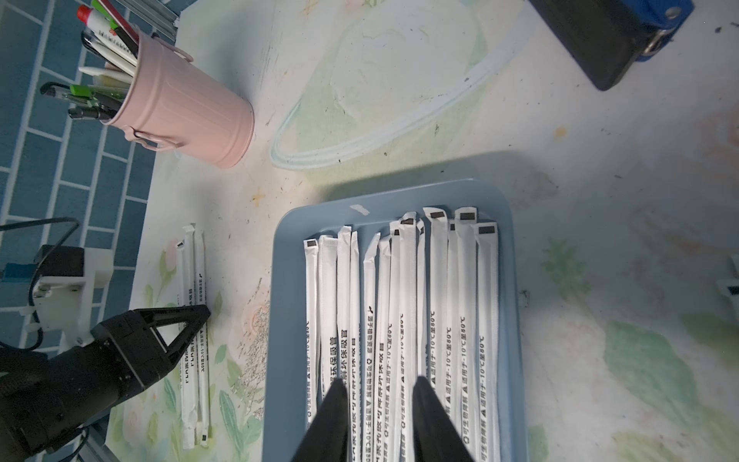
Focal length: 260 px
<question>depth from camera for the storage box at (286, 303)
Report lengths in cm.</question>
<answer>about 23.0 centimeters</answer>
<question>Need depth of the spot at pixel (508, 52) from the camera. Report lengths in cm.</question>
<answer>about 19.6 centimeters</answer>
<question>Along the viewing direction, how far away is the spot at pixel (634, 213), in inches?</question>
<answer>about 5.9 inches</answer>
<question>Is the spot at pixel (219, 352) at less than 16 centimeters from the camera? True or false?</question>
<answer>false</answer>
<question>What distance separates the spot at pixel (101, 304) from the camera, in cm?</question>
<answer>about 47.6 centimeters</answer>
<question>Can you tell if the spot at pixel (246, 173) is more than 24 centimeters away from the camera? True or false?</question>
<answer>true</answer>
